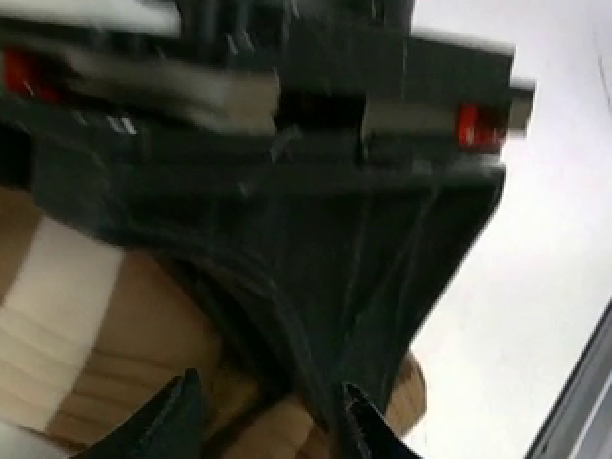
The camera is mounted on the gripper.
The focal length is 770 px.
Distance of the surface at (x=302, y=0) relative to the surface at (x=211, y=99)? I'd say 3.3 centimeters.
Along the viewing direction, how far away is the surface at (x=250, y=123)? About 10.1 centimeters from the camera.
For this image, determine the depth of the surface at (x=286, y=257). Maybe 13.7 centimeters.
Please identify which of the surface at (x=235, y=42) and the surface at (x=302, y=0) is nearest the camera. the surface at (x=235, y=42)
Is the surface at (x=211, y=99) nearer than 7 centimeters to the camera or not? No
Next, the distance between the surface at (x=130, y=304) and the surface at (x=286, y=257). It comes to 7.5 centimeters.
What is the depth value of the surface at (x=130, y=304)? Roughly 19.8 centimeters from the viewpoint.
Estimate the distance from the camera to the surface at (x=400, y=383). The camera is 20.9 centimeters from the surface at (x=400, y=383).
